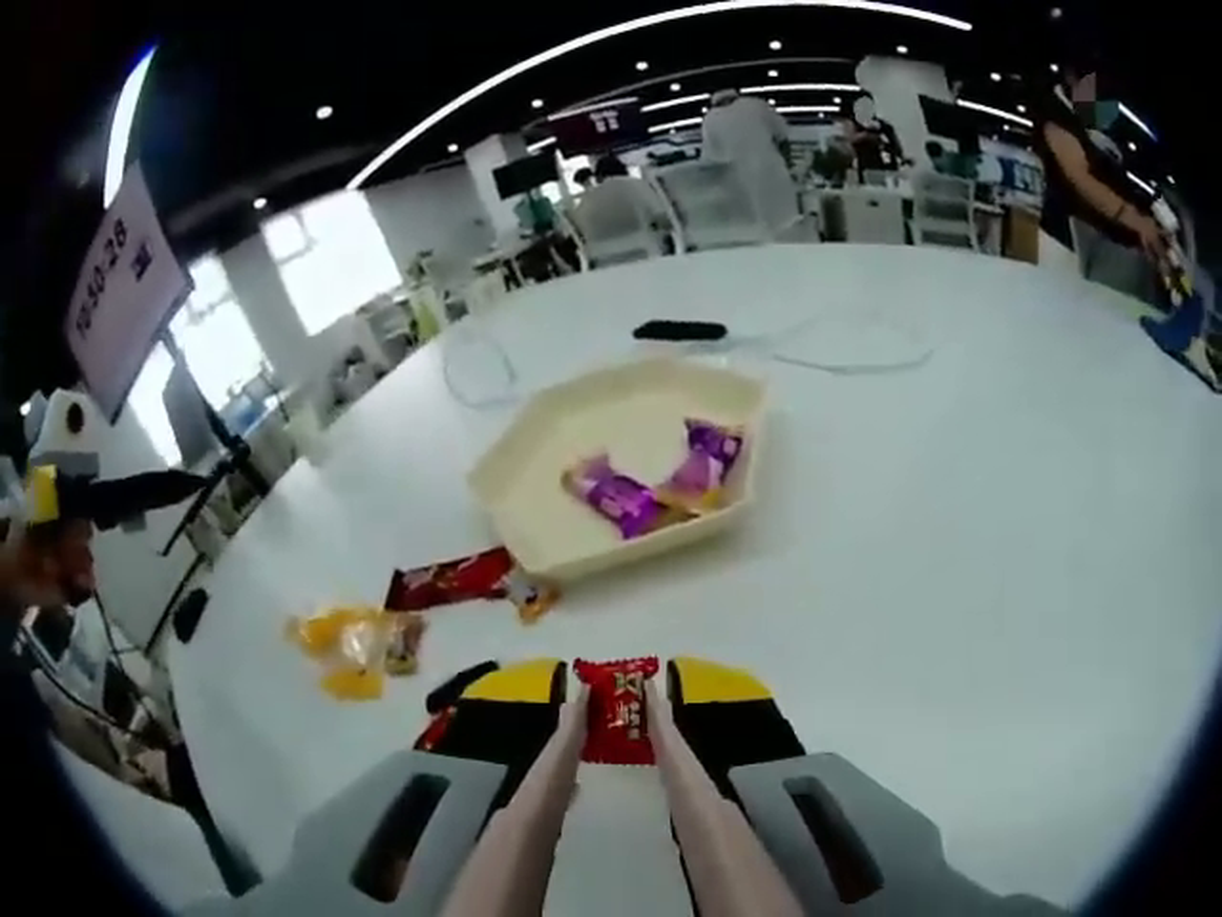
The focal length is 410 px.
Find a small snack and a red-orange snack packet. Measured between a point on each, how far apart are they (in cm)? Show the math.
Small snack: pixel (617, 495), depth ≈ 23.8 cm
Red-orange snack packet: pixel (617, 736), depth ≈ 9.6 cm
Difference in the image plane ≈ 6.0 cm
Depth difference = 23.8 − 9.6 = 14.2 cm
Total distance = √(difference in the image plane² + depth difference²) = √(6.0² + 14.2²) = 15.4 cm
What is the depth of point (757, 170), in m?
1.212
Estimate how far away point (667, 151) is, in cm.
402.3
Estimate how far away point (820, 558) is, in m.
0.189
